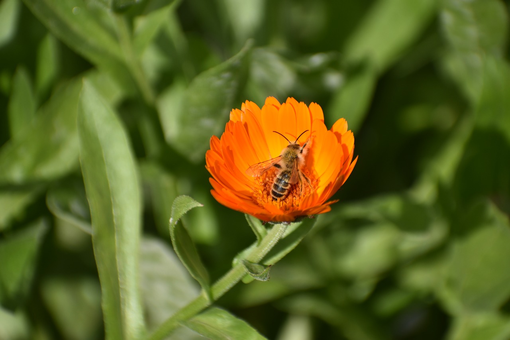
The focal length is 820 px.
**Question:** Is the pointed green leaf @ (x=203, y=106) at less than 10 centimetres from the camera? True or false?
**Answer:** false

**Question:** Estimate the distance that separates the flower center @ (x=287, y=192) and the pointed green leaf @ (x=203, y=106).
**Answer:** 4.6 centimetres

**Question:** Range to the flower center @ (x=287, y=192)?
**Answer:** 22.5 centimetres

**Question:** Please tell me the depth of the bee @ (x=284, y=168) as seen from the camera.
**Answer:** 23.2 centimetres

